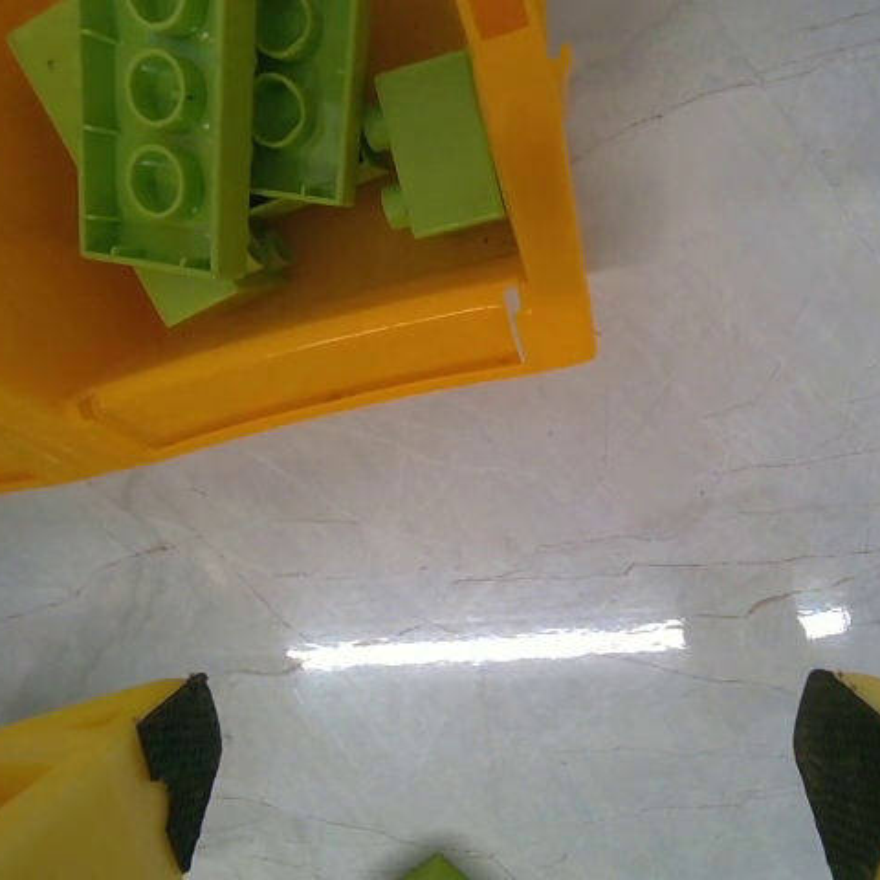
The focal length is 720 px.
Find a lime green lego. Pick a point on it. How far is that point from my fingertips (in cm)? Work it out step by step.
Where the fingertips would meet: at (505, 714), depth ≈ 9.3 cm
Lime green lego: at (165, 65), depth ≈ 13.0 cm
Forward = object depth - fingertip depth = 13.0 - 9.3 = 3.7 cm
Right of the fingertips ≈ -6.1 cm
Down from the fingertips ≈ -10.4 cm
Total distance = sqrt(forward^2 + right^2 + down^2) = sqrt(3.7^2 + (-6.1)^2 + (-10.4)^2) = 12.6 cm
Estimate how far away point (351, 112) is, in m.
0.137
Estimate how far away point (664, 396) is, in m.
0.182
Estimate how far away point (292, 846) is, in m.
0.243
